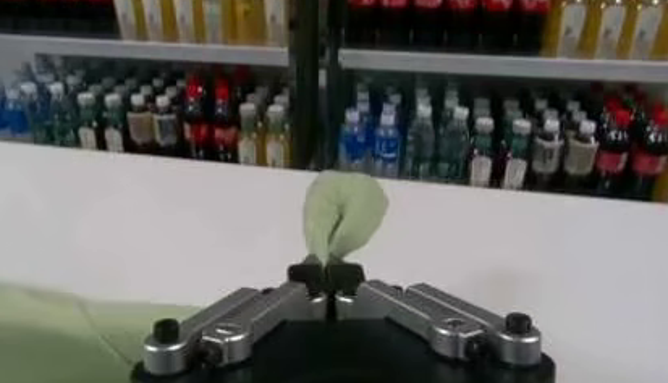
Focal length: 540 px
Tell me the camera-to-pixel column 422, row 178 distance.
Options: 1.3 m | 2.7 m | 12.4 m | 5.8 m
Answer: 1.3 m
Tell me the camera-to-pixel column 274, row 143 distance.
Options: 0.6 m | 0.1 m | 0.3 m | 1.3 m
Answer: 1.3 m
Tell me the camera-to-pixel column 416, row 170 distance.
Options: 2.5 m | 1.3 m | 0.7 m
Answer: 1.3 m
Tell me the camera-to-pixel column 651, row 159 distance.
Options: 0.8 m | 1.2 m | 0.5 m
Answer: 1.2 m
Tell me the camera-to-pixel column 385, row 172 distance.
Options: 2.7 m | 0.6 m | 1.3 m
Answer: 1.3 m
